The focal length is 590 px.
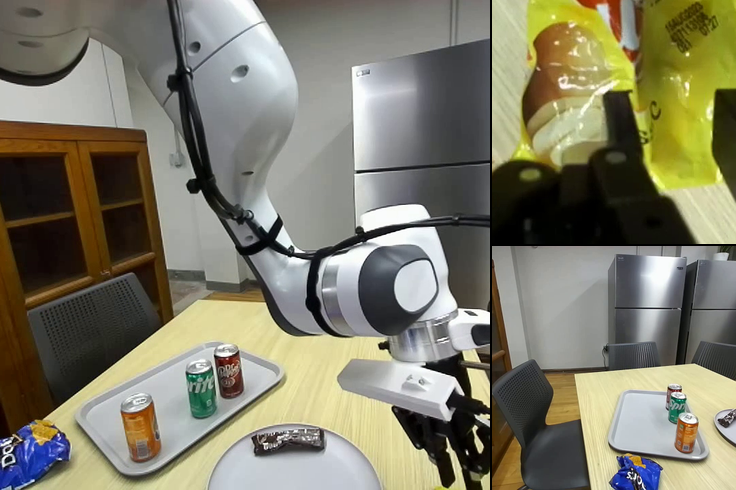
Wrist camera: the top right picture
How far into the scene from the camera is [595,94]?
17.7 centimetres

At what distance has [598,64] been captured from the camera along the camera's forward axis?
0.18 metres

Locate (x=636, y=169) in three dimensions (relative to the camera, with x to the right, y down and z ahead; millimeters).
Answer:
(5, 10, 126)

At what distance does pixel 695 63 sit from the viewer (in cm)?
20.0

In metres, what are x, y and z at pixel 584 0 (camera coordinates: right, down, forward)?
(-0.009, -0.035, 0.170)

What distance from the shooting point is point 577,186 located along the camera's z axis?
127 millimetres

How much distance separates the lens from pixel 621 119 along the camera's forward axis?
0.15 metres

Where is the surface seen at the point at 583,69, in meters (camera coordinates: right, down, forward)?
(-0.009, -0.016, 0.177)

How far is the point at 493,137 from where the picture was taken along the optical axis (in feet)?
0.98

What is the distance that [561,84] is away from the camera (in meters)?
0.18

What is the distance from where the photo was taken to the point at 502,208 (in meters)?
0.11

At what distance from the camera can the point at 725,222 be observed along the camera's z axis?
0.29 meters
